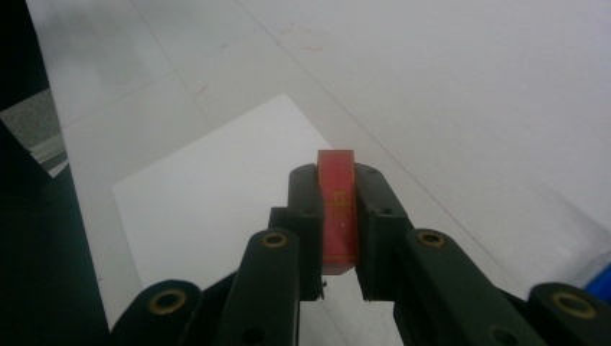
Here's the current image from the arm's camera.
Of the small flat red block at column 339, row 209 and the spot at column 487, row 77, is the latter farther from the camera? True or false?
True

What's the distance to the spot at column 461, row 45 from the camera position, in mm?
258 millimeters

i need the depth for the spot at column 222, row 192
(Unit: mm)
213 millimeters

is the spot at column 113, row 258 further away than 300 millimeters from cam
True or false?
False

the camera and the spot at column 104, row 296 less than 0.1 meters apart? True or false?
False

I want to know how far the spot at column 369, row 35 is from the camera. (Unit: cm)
27.7 centimeters

